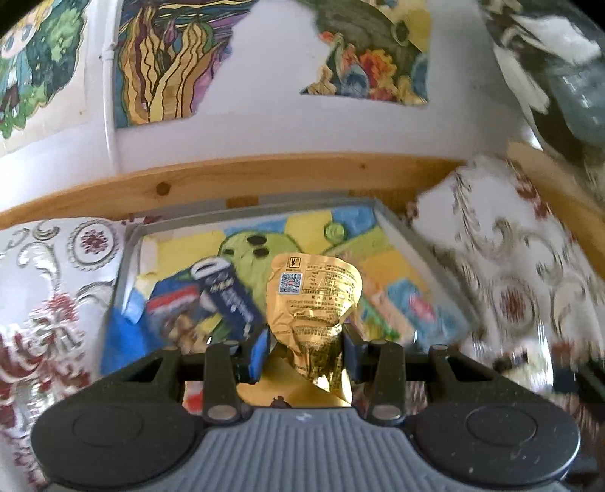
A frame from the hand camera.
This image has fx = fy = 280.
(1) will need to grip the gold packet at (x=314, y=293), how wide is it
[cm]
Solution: 4.0
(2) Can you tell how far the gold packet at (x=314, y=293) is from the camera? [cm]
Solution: 15.0
